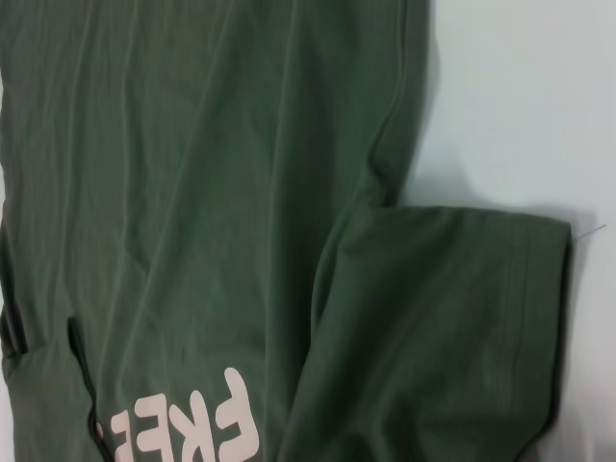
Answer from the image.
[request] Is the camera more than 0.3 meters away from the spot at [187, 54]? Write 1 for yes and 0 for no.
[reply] 1
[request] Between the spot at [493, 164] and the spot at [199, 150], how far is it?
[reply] 0.19 meters.
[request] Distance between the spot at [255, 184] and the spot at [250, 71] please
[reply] 0.06 meters.
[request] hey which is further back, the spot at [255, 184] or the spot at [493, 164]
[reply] The spot at [255, 184].
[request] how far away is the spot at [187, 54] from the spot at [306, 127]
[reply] 0.14 meters.
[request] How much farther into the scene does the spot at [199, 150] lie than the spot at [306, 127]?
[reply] 0.07 meters.
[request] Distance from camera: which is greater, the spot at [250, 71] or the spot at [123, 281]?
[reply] The spot at [123, 281].
